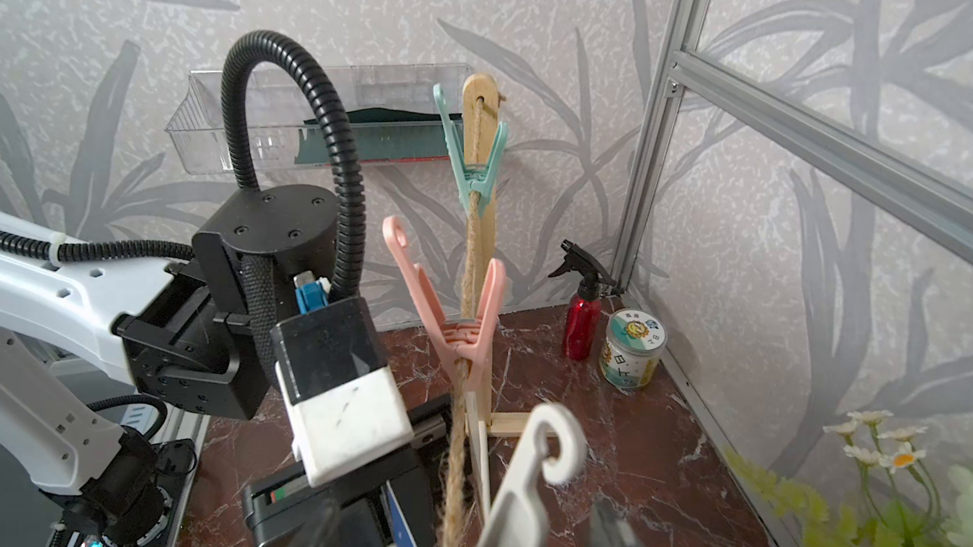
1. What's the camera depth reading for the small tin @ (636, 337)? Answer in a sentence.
The distance between the lens and the small tin @ (636, 337) is 0.635 m.
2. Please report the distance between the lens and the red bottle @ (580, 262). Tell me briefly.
The depth at the red bottle @ (580, 262) is 0.631 m.
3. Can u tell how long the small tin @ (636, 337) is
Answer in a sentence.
The real-world length of the small tin @ (636, 337) comes to approximately 0.114 m.
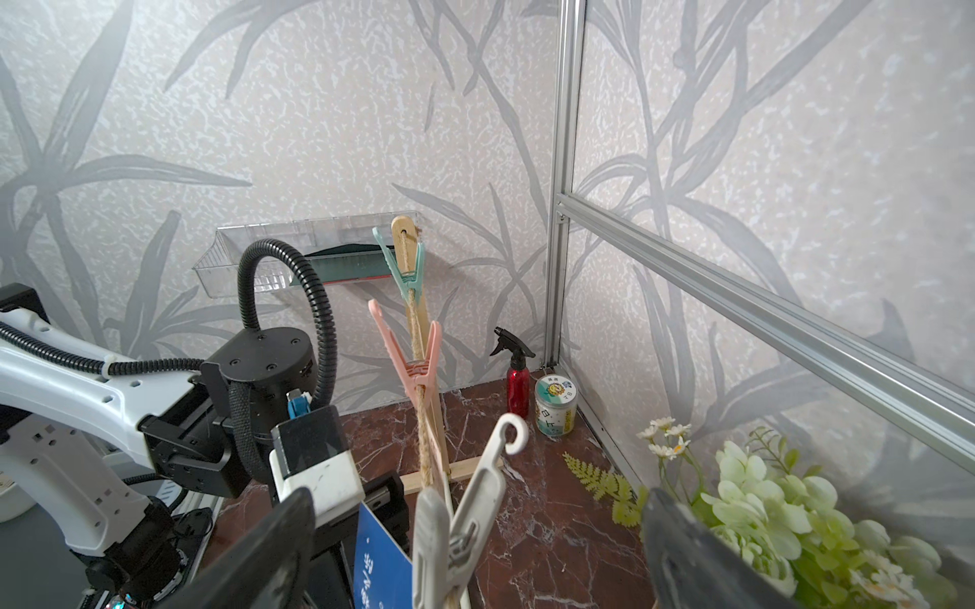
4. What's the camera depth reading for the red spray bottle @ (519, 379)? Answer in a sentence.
The distance between the lens and the red spray bottle @ (519, 379) is 0.696 m.
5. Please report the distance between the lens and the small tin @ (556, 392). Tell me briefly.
The depth at the small tin @ (556, 392) is 0.677 m.
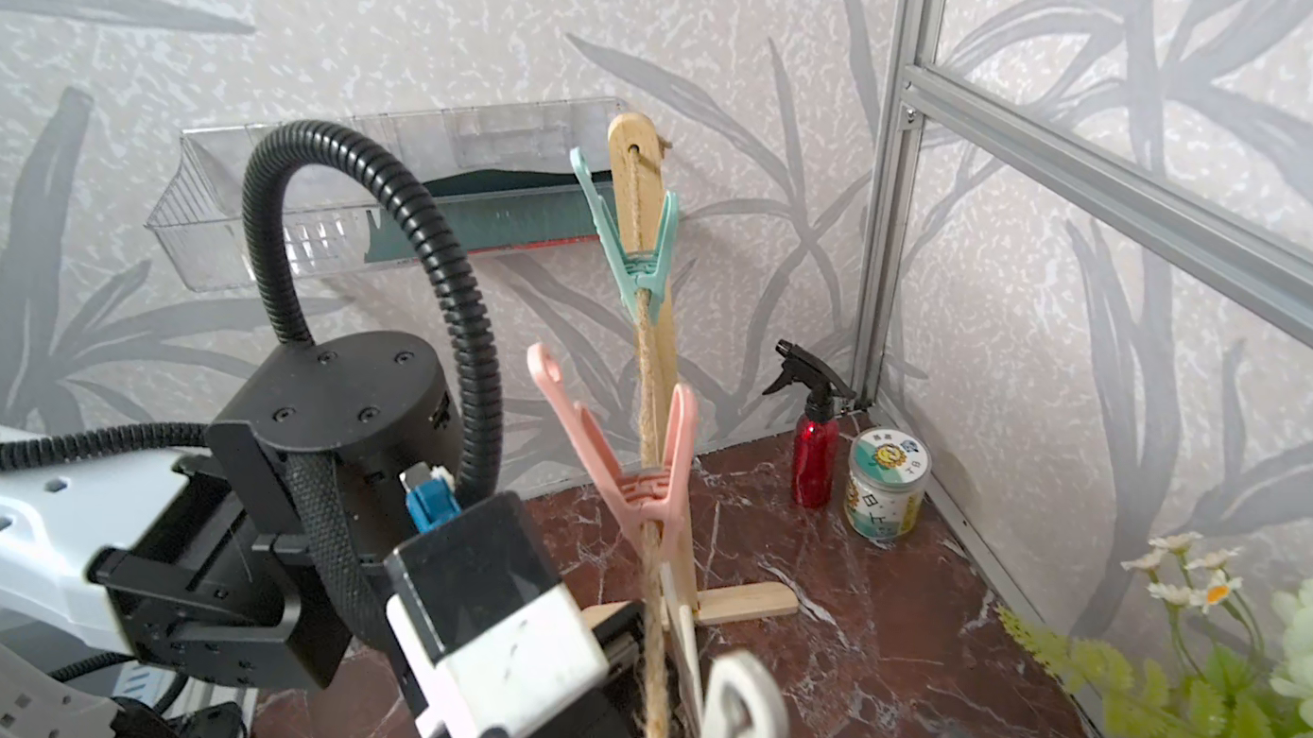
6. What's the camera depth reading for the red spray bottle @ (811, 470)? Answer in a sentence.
The distance between the lens and the red spray bottle @ (811, 470) is 0.707 m.
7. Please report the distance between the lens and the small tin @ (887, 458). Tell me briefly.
The depth at the small tin @ (887, 458) is 0.676 m.
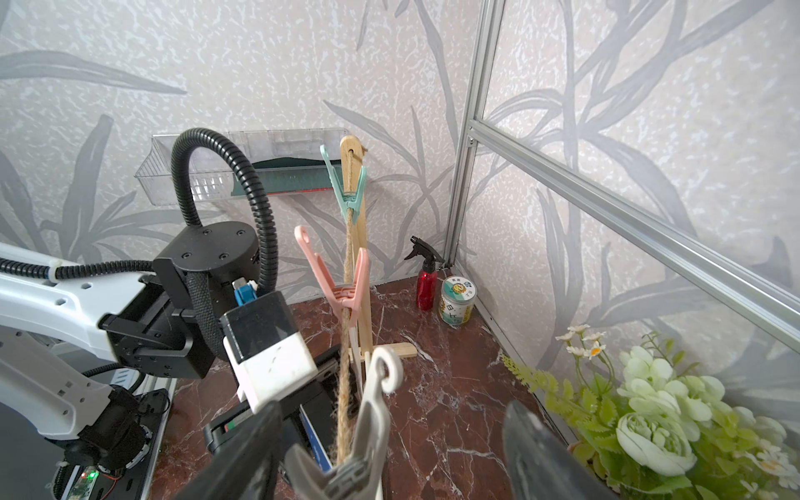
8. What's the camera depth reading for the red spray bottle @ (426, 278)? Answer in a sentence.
The distance between the lens and the red spray bottle @ (426, 278) is 0.685 m.
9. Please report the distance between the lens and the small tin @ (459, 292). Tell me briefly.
The depth at the small tin @ (459, 292) is 0.672 m.
